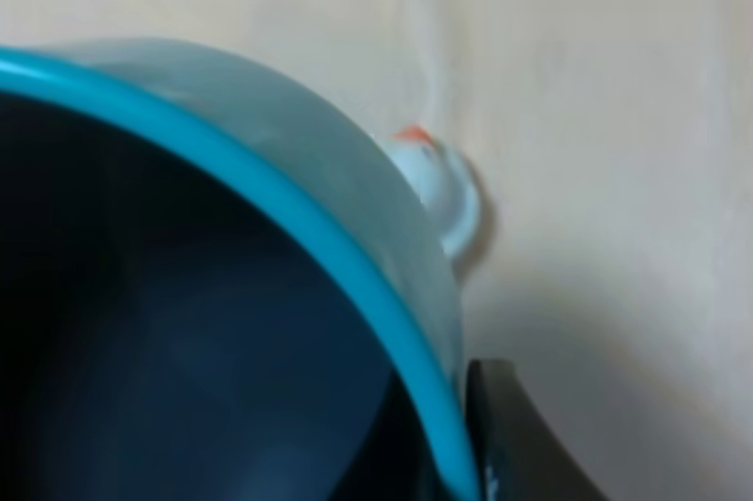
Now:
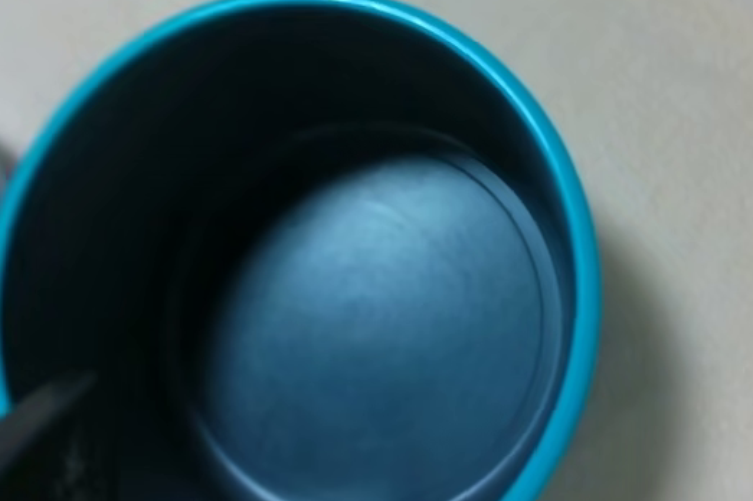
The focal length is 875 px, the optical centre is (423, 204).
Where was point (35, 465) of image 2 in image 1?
on the gripper
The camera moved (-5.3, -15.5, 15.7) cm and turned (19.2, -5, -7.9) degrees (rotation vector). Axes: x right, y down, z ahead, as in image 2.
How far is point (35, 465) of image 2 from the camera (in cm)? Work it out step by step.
Same point in image 1: it moves with the camera, so can't triangulate
Estimated depth ≈ 10.5 cm
